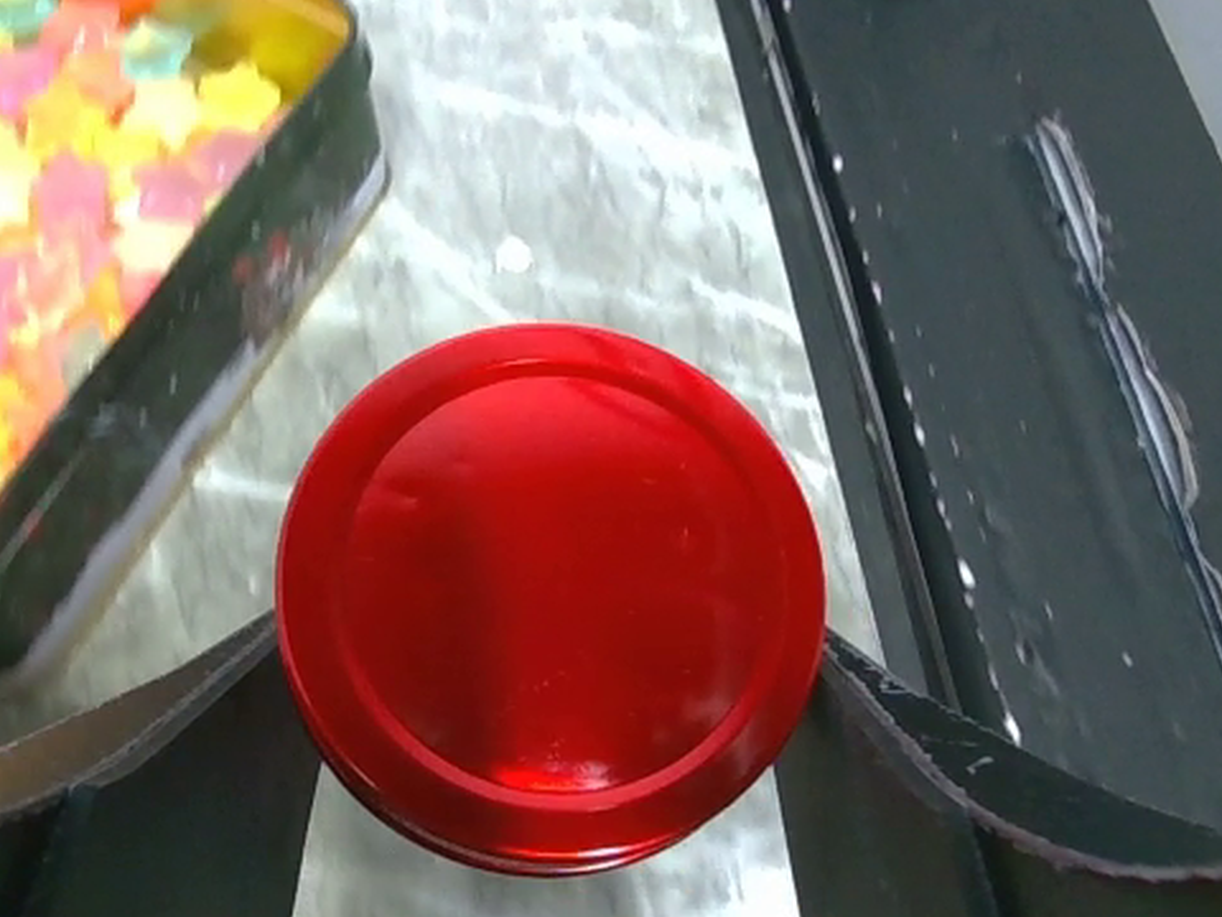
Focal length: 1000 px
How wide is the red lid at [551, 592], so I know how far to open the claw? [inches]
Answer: 2.4
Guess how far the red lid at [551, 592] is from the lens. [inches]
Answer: 4.4
